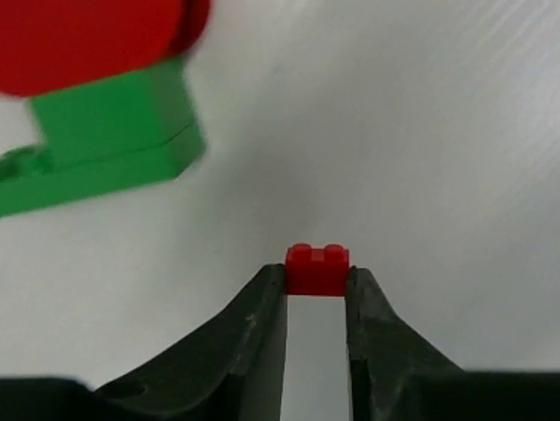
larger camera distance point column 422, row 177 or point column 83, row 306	Point column 83, row 306.
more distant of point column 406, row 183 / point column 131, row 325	Point column 131, row 325.
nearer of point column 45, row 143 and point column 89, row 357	Point column 45, row 143.
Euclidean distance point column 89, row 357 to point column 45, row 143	9.4 cm.
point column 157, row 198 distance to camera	18.7 cm.
